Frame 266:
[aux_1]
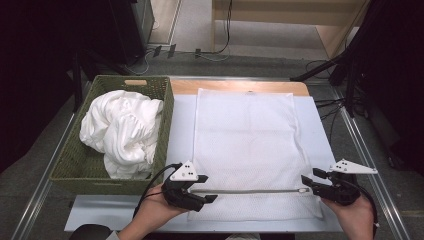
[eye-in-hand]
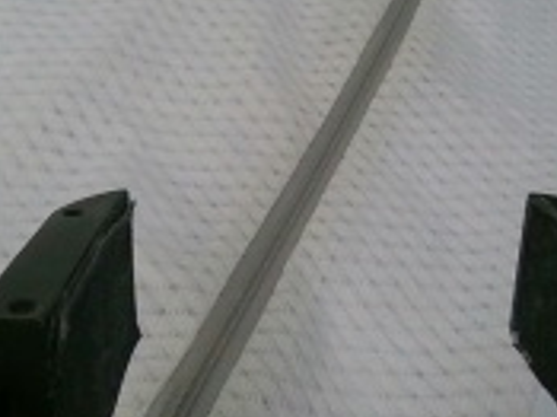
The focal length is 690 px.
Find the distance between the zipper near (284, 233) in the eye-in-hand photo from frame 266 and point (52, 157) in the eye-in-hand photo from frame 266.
about 68 millimetres

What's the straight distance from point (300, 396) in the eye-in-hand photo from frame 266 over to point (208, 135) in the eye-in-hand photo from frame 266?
about 82 millimetres

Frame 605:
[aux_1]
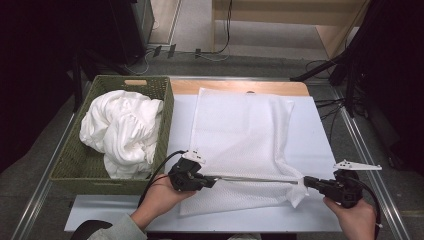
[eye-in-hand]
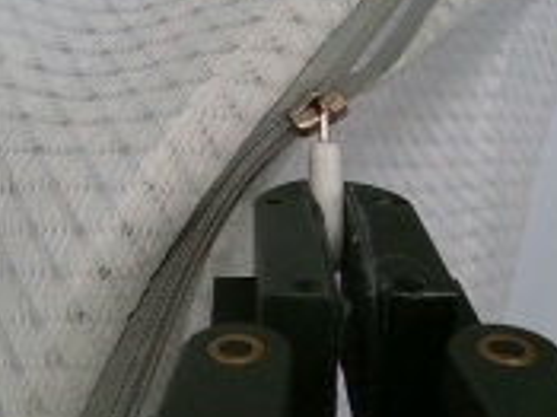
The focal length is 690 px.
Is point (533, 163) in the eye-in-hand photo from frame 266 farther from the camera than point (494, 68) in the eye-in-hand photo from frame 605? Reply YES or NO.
YES

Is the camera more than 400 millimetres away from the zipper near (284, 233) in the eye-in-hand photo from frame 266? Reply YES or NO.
NO

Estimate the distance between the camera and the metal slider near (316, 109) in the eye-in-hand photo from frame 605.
about 120 millimetres

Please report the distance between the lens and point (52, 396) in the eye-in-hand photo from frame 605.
about 105 millimetres

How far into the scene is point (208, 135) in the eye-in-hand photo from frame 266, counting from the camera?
about 207 millimetres

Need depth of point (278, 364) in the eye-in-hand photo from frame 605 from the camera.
about 70 millimetres

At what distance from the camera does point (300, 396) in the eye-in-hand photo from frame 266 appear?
about 171 millimetres

